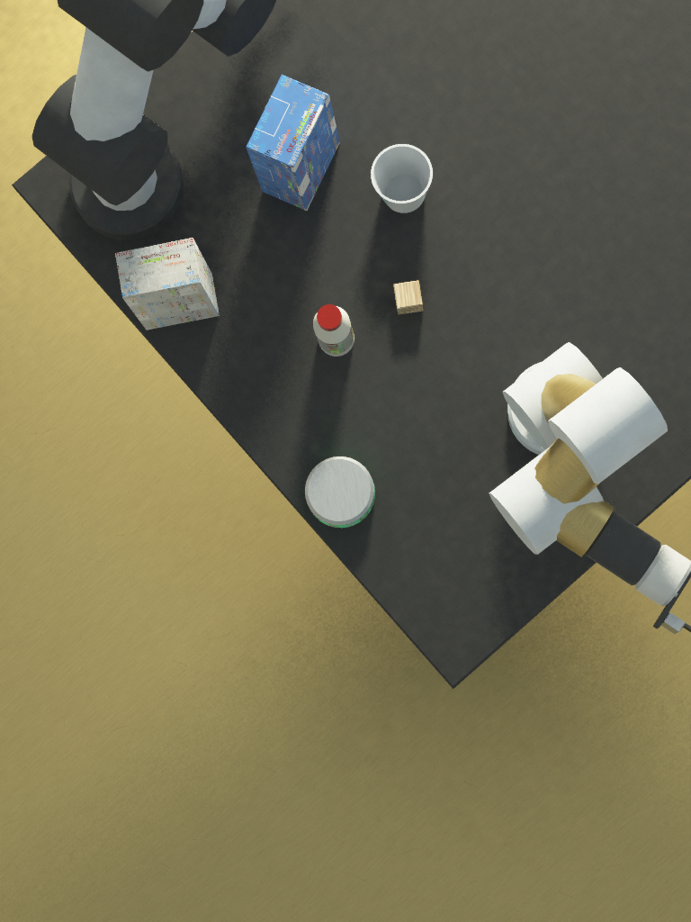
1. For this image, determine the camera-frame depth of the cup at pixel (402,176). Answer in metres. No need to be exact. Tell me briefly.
Estimated at 2.4 meters.
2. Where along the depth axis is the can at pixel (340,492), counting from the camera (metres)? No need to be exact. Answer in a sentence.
It's about 2.3 meters away.
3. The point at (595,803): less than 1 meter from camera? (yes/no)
no
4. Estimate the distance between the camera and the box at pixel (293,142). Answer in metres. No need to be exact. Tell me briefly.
2.3 meters or so.
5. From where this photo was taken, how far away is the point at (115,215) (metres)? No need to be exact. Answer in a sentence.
I'd say 2.4 meters.
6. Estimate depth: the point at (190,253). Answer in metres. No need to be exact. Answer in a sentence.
I'd say 2.3 meters.
